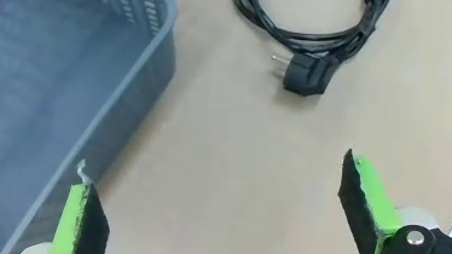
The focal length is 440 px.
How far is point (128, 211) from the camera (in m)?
0.37
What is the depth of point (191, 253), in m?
0.36
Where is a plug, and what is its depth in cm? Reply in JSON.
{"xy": [305, 73], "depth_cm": 37.2}
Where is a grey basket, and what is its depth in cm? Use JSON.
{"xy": [17, 61], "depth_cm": 40.0}
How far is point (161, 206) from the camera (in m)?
0.37
